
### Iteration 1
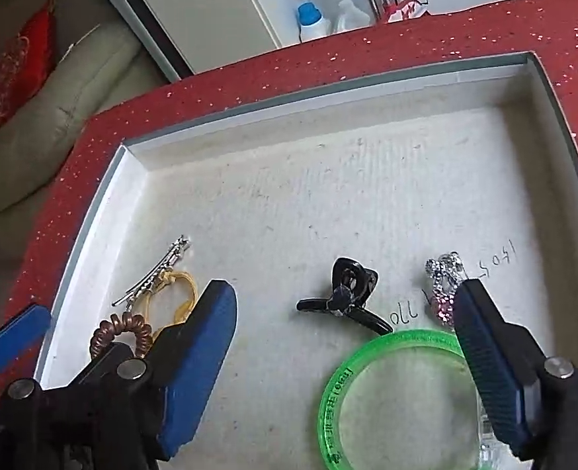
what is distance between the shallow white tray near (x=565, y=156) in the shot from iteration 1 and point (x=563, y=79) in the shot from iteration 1 89mm

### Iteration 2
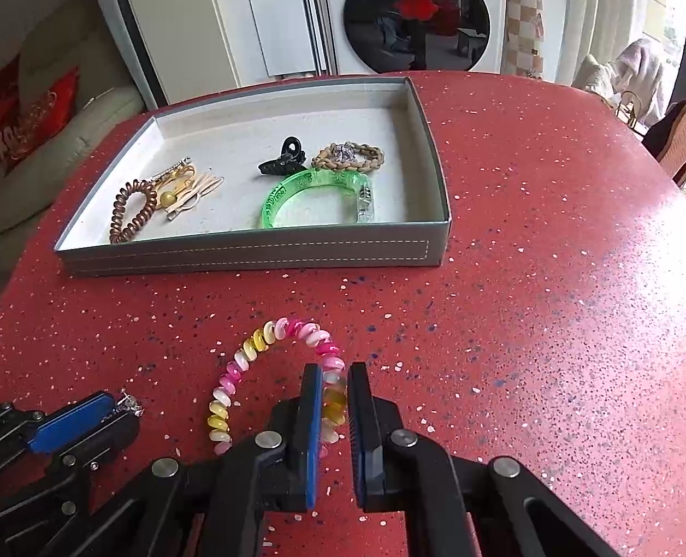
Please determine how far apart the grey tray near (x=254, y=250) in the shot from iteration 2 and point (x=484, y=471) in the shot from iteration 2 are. 160mm
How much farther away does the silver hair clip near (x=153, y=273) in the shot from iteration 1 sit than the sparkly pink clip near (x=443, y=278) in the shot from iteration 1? 81mm
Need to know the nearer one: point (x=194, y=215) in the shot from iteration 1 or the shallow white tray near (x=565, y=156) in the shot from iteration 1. the shallow white tray near (x=565, y=156) in the shot from iteration 1
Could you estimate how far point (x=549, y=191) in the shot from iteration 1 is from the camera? 163mm
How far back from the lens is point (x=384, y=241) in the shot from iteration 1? 192mm
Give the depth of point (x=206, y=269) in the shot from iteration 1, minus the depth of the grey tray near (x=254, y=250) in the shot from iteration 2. 47mm
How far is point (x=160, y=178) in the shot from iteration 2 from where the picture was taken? 263mm
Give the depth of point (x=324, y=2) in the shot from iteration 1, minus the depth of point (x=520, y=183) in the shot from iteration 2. 782mm
